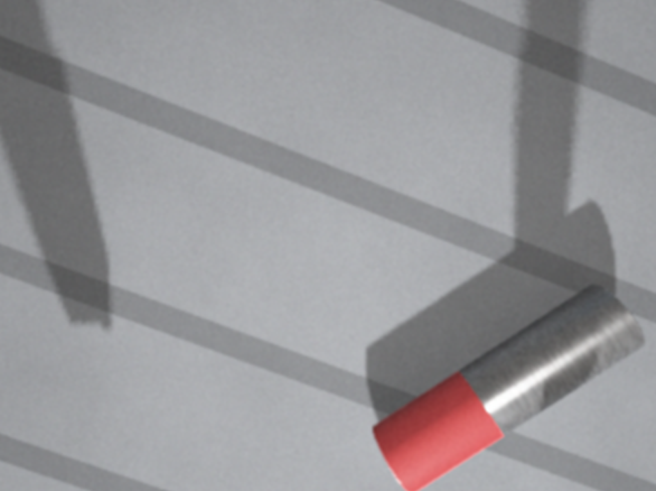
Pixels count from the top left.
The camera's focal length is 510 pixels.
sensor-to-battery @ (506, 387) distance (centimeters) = 11.2
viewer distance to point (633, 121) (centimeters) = 12.5
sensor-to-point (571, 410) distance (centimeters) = 13.0
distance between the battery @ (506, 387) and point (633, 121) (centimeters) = 7.3
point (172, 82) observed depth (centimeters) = 12.6
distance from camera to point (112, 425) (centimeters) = 13.2
